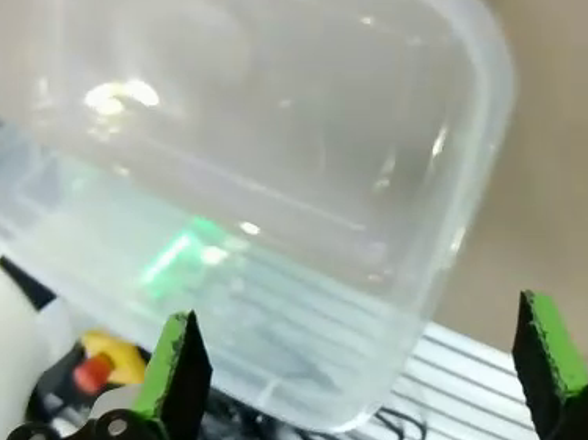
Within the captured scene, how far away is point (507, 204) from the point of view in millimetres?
264

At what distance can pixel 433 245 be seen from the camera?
0.294m

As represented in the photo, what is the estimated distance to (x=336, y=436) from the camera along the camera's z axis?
2.082 feet

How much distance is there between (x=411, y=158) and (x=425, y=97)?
0.033 metres

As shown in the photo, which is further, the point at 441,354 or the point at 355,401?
the point at 441,354

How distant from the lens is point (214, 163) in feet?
1.107

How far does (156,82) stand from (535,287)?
0.245m

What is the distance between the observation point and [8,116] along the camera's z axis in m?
0.418

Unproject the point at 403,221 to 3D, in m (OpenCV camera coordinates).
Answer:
(0.057, 0.001, 0.295)

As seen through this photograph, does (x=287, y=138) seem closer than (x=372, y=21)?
No

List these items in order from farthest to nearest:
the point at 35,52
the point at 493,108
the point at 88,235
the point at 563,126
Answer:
the point at 88,235
the point at 35,52
the point at 563,126
the point at 493,108

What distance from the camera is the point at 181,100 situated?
32.7cm

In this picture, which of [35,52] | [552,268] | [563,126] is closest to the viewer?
[563,126]

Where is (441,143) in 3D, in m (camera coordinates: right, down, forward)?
(0.071, -0.037, 0.266)

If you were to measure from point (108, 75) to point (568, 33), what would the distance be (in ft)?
0.885

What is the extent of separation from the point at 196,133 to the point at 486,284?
18.6cm

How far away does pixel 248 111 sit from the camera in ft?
1.010

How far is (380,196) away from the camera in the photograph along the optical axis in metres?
0.295

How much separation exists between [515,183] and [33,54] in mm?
331

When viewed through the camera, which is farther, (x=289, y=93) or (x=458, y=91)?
(x=289, y=93)

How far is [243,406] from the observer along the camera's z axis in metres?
0.648

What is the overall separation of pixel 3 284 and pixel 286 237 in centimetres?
24.4

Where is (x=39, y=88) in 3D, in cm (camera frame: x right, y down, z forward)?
(-18.8, -9.3, 38.3)
